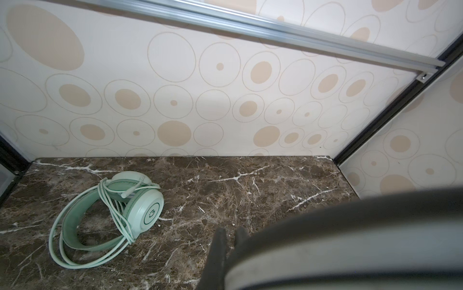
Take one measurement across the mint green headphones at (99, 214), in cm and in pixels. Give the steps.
Real size ≈ 16.8 cm
Edges: (82, 192), (125, 247)
Apparent size = √((125 - 82)² + (247 - 192)²) = 70 px
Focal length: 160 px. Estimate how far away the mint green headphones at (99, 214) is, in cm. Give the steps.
Distance from the camera = focal length × real size / apparent size = 160 × 16.8 / 70 = 38.4 cm
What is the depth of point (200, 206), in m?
0.494
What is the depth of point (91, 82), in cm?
37.3
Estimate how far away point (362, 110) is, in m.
0.599
